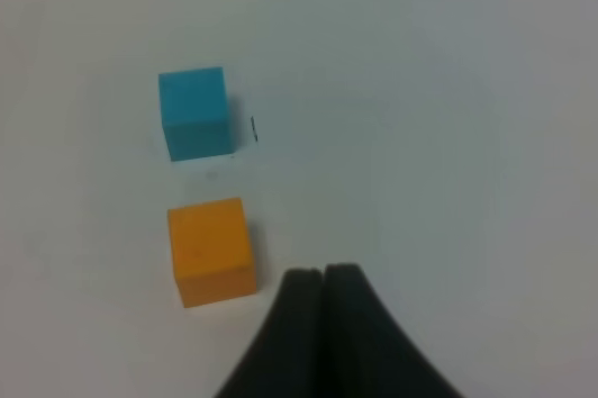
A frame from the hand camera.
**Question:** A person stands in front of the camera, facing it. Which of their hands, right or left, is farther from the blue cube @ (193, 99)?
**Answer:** left

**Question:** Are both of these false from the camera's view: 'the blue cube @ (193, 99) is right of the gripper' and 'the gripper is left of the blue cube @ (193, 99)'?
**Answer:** yes

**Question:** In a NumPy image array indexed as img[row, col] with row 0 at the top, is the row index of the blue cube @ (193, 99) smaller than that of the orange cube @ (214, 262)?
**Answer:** yes

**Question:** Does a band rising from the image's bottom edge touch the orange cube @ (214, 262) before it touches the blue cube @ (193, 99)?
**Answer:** yes

